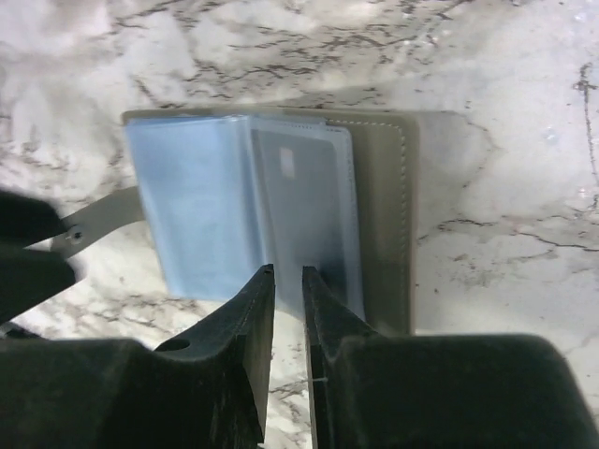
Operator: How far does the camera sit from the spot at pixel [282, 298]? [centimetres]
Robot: 18.1 centimetres
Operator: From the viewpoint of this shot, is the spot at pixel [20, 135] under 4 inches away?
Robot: No
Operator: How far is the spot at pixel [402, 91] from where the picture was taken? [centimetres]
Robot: 12.9 centimetres
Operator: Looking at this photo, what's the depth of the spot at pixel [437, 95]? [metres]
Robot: 0.125 metres
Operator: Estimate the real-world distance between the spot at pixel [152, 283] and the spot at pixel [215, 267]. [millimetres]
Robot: 82 millimetres
